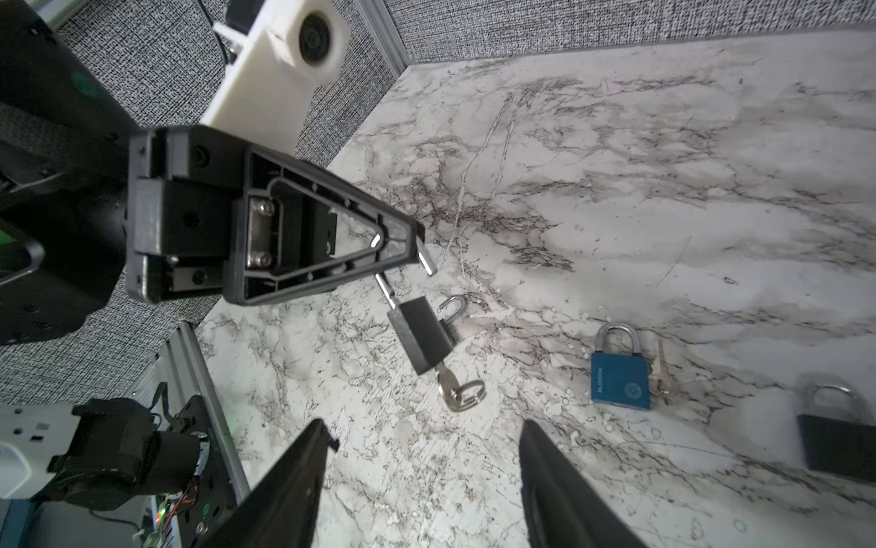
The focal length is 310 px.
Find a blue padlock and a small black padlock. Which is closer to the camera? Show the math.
Blue padlock: pixel (618, 375), depth ~ 23.2 cm
Small black padlock: pixel (420, 332), depth ~ 12.6 cm
Comparison: 12.6 < 23.2
Closer to the camera: small black padlock
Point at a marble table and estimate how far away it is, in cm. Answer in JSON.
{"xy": [616, 190], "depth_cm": 32.2}
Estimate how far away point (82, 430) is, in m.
0.30
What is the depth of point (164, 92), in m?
0.51
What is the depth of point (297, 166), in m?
0.13
